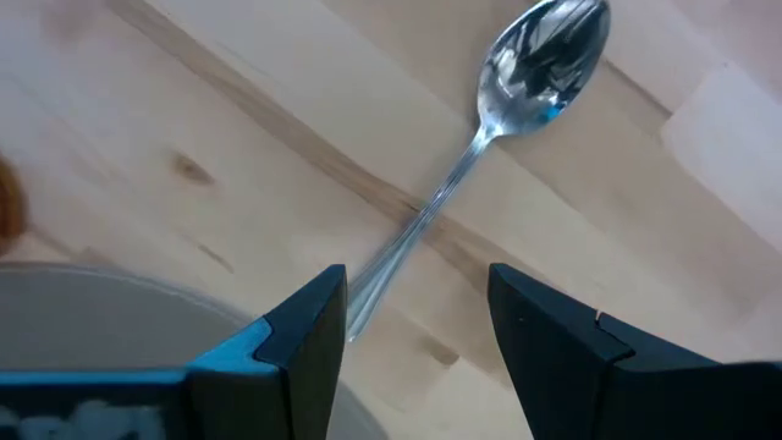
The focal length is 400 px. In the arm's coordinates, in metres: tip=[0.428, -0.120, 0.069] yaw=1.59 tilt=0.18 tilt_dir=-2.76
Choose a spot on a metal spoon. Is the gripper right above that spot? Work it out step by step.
Metal spoon: at (490, 116)
Spot straight below the gripper: (423, 227)
Offset right in the image ≈ 0.026 m
Offset up in the image ≈ 0.050 m
Image right, in the arm's axes = (cos(yaw), sin(yaw)) = (cos(1.59), sin(1.59)) = (-0.019, 1.000)
Image up, in the arm's axes = (-sin(yaw), cos(yaw)) = (-1.000, -0.019)
Move = offset right * image right + offset up * image up = 0.026 * (-0.019, 1.000) + 0.050 * (-1.000, -0.019) = (-0.050, 0.025) m
New position = tip + move = (0.428, -0.120) + (-0.050, 0.025) = (0.378, -0.095) m
Distance to move = sqrt((-0.050)^2 + 0.025^2) = 0.056 m
Lined up (within 0.02 m)? 0.056 >= 0.02, so no
